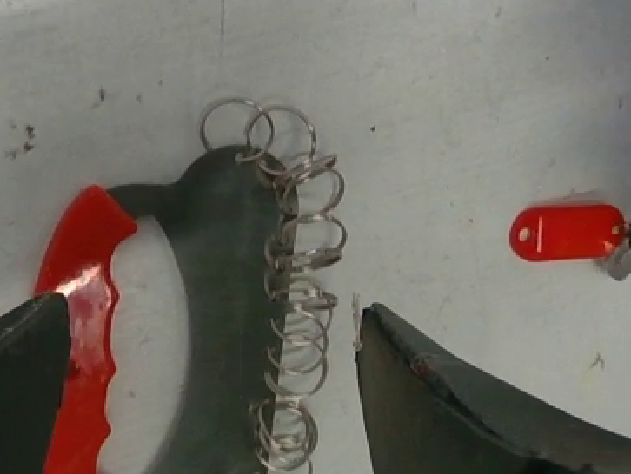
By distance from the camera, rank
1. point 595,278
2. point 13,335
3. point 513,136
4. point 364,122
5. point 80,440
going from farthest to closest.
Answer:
point 595,278 > point 513,136 > point 364,122 > point 80,440 > point 13,335

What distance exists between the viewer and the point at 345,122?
0.775 ft

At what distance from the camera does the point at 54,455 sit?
0.708 feet

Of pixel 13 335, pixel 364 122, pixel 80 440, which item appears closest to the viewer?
pixel 13 335

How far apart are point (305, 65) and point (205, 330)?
0.313 ft

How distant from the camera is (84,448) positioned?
0.723 feet

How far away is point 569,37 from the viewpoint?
26.8 centimetres

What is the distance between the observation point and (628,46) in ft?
0.924

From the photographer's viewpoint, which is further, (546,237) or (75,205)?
(546,237)

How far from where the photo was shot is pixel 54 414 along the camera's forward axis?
0.431 feet

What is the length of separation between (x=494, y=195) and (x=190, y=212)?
0.121 m

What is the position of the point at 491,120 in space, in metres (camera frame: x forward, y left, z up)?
(0.263, -0.064, 0.043)

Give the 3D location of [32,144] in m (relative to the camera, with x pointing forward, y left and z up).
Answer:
(0.193, 0.083, 0.027)

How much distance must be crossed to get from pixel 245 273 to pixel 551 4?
0.150 m

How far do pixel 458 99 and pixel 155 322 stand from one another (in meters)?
0.133

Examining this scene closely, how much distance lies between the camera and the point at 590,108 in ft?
0.925

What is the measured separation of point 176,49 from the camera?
20.4 centimetres

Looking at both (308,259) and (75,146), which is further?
(308,259)

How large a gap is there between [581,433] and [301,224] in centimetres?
16.0

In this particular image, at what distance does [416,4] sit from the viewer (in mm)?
236

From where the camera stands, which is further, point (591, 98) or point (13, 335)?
point (591, 98)

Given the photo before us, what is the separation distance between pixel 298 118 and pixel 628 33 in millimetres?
143

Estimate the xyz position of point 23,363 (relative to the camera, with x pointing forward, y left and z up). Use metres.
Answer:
(0.113, 0.050, -0.022)
